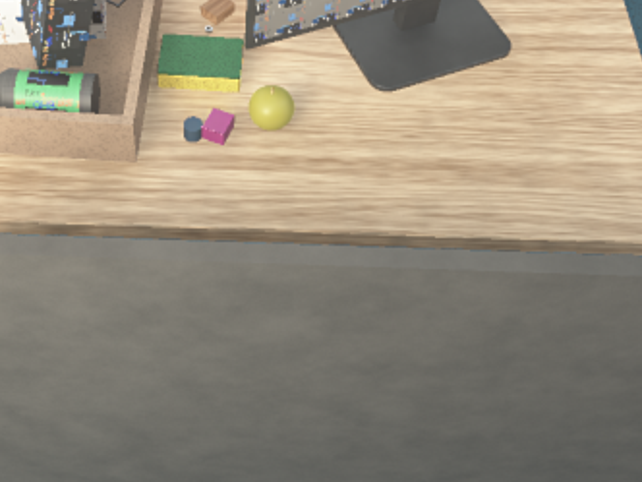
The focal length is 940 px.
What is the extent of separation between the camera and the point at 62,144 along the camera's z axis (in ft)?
3.750

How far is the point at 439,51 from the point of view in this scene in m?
1.313

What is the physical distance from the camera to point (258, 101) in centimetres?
118.3

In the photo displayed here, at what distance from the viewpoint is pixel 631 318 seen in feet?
2.930

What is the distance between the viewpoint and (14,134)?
3.700ft

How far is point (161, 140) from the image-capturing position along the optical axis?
1196 mm

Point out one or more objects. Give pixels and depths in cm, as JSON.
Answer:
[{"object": "bottle", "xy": [39, 90], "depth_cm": 113.9}, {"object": "sponge", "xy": [200, 62], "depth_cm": 123.1}]
